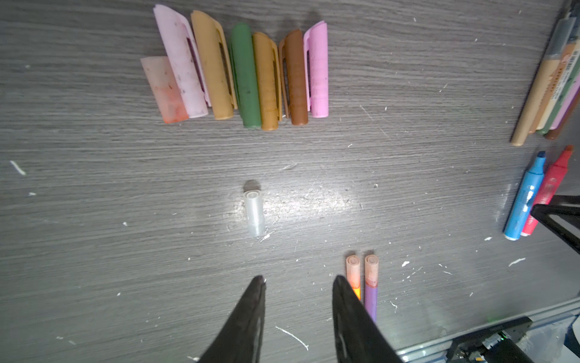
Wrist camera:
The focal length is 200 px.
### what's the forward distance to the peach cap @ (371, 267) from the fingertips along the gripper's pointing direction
10.3 centimeters

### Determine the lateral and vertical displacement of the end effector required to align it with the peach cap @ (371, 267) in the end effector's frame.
right by 8.8 centimeters, down by 10.9 centimeters

